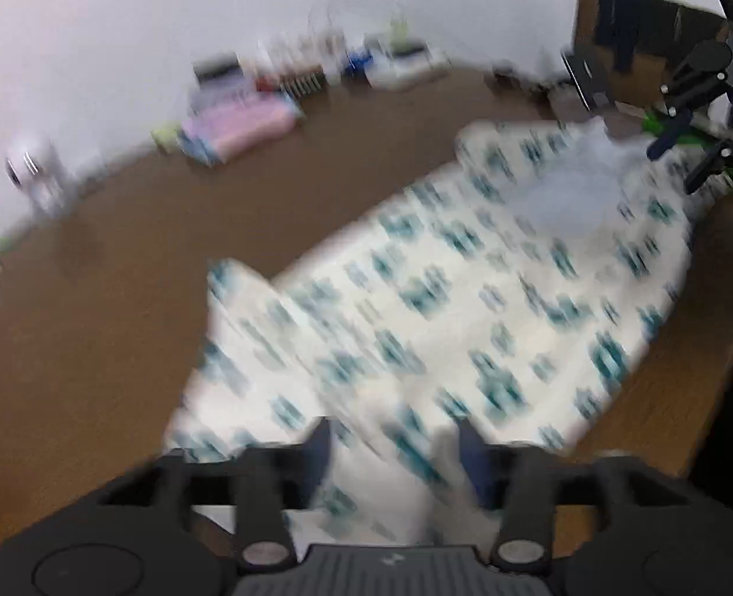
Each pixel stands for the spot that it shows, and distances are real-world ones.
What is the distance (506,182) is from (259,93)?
480mm

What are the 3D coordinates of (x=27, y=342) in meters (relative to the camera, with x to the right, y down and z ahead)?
(-0.325, 0.038, 0.323)

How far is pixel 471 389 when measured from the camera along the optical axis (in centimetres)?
22.8

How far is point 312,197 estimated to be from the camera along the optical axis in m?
0.410

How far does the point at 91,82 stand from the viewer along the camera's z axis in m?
0.531

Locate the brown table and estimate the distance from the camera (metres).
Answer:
(104, 304), 0.340 metres

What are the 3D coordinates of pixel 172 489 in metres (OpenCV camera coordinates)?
(-0.040, 0.038, 0.076)

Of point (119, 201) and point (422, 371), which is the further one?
point (119, 201)

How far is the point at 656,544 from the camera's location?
0.050 metres

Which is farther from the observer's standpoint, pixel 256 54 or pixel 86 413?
pixel 256 54

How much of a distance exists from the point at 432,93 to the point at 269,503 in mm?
646

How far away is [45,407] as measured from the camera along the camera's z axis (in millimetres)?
263

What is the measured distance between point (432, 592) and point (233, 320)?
0.802 feet

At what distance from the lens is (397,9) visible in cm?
77.8

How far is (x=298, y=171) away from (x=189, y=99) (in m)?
0.369

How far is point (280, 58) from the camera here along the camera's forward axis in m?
0.643

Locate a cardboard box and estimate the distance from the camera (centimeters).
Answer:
(631, 41), 76.7 centimeters

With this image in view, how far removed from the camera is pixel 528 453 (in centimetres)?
9.4
